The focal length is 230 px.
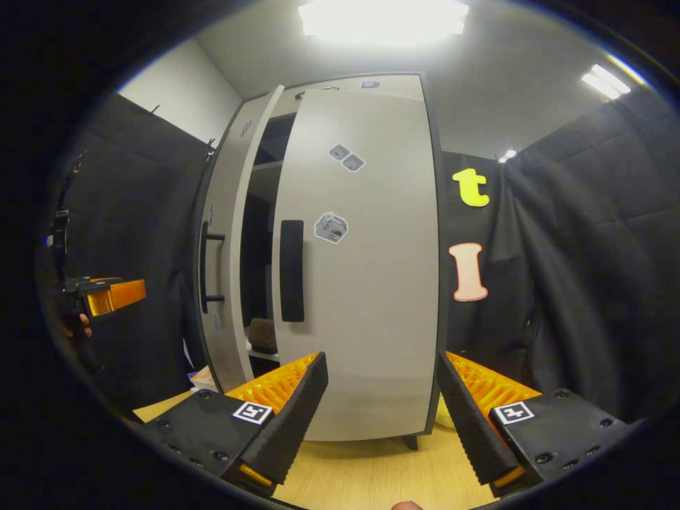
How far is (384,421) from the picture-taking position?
330 mm

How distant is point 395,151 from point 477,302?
0.931 m

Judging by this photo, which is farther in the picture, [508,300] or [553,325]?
[508,300]

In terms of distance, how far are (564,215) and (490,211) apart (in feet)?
1.505

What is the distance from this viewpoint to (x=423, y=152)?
344mm

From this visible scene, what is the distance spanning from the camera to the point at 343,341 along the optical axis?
34.7 cm

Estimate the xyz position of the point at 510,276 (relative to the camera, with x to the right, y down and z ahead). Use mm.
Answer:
(804, 116, 854)

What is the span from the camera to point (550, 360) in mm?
536

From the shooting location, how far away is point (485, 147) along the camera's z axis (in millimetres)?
1057

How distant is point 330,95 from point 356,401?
2.401 feet

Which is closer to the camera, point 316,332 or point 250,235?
point 316,332

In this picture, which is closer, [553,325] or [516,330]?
[553,325]

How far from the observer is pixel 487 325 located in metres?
0.872

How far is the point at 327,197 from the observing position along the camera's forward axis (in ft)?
1.191

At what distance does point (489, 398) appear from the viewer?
0.066 meters

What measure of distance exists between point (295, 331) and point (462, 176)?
1.293m

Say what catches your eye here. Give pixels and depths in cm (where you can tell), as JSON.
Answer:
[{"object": "pale wooden table", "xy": [368, 481]}, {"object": "grey shoe cabinet", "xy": [360, 282], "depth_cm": 34.8}]

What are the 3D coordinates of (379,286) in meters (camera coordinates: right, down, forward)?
(0.060, 0.055, 0.343)
